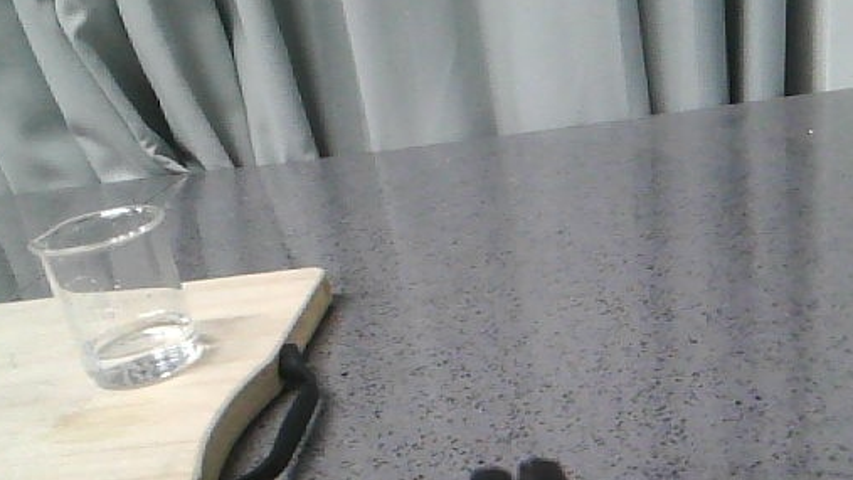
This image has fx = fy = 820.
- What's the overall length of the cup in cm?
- 7.7 centimetres
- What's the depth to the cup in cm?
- 31.1 centimetres
